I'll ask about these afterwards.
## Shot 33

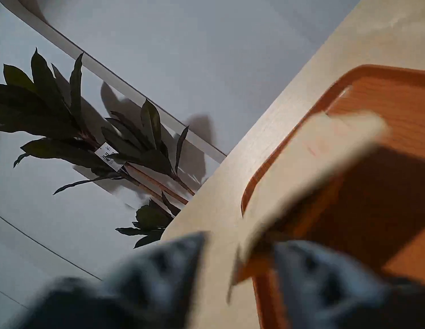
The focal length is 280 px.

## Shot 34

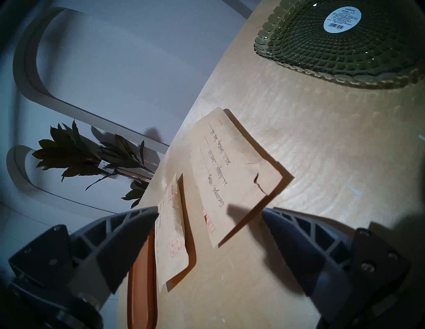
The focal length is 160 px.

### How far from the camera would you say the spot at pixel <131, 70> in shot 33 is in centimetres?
148

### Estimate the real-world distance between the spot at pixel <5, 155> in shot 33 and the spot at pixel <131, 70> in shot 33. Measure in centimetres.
101

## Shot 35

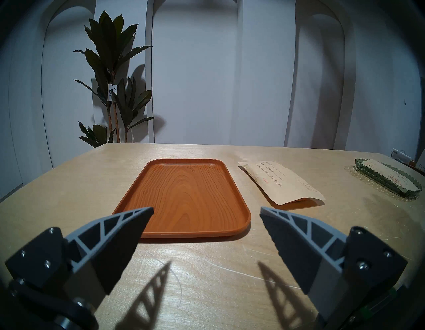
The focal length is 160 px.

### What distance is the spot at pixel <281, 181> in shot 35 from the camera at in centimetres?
27

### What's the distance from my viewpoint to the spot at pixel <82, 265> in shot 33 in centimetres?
199

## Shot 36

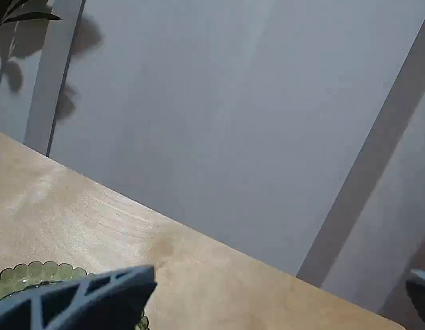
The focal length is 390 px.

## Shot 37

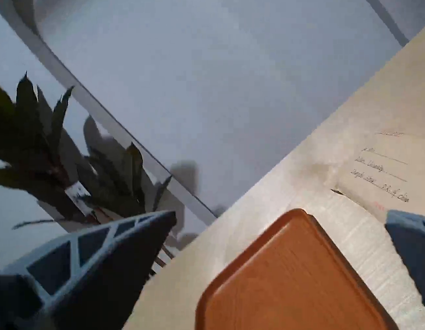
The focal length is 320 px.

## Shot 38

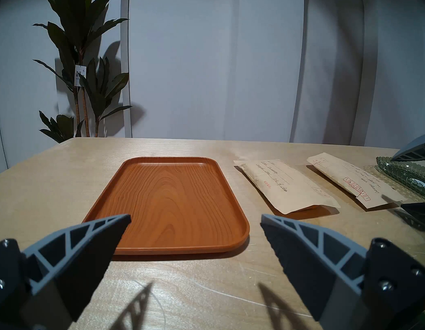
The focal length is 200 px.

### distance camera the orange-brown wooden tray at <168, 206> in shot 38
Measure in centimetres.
24

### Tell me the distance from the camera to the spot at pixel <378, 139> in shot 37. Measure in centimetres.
31

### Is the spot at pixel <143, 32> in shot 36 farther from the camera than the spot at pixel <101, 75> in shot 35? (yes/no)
Yes

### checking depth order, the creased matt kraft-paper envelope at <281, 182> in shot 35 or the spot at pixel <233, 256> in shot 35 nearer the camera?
spot at pixel <233, 256> in shot 35

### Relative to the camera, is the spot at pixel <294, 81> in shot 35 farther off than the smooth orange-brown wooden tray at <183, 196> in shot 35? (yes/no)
Yes

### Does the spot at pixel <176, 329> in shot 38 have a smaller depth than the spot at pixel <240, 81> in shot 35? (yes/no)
Yes

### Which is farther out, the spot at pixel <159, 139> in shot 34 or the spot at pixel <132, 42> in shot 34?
spot at pixel <159, 139> in shot 34

